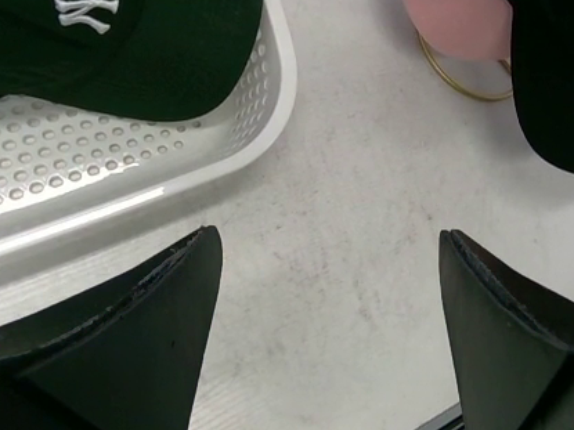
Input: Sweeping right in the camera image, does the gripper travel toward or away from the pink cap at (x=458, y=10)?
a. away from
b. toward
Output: b
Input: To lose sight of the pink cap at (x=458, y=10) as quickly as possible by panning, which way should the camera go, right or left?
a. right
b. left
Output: b
